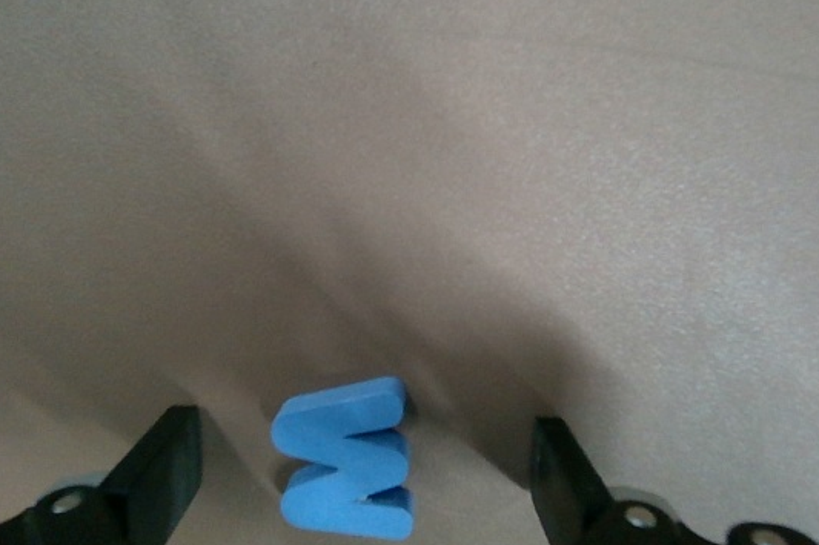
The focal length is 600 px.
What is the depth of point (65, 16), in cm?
13.0
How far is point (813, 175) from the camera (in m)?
0.129
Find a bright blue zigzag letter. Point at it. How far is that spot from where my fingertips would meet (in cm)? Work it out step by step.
Where the fingertips would meet: at (367, 443), depth: about 16.4 cm
Bright blue zigzag letter: at (340, 430), depth: about 13.7 cm
Ahead = object depth - fingertip depth = 13.7 - 16.4 = -2.7 cm
Right of the fingertips: about -0.4 cm
Down from the fingertips: about -1.3 cm
Straight-line distance = sqrt(ahead^2 + right^2 + down^2) = sqrt((-2.7)^2 + (-0.4)^2 + (-1.3)^2) = 3.0 cm
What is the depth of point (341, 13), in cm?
12.8
